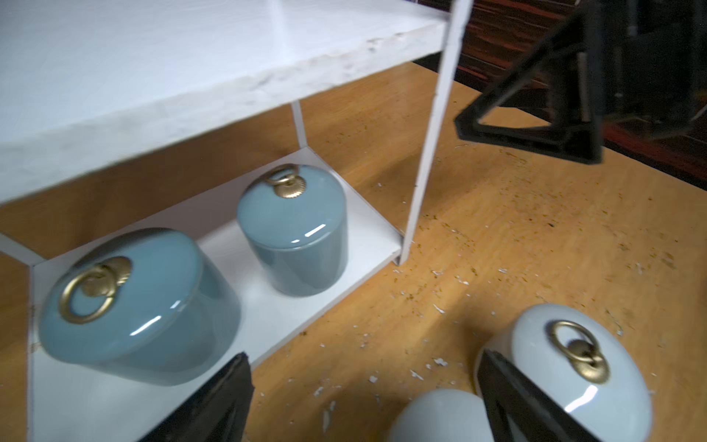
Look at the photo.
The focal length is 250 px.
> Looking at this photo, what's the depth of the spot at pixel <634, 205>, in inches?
13.4
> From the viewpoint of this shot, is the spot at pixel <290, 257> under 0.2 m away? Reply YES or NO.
YES
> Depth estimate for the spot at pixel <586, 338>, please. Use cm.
14.7
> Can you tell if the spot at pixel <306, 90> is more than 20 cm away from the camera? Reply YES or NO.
NO
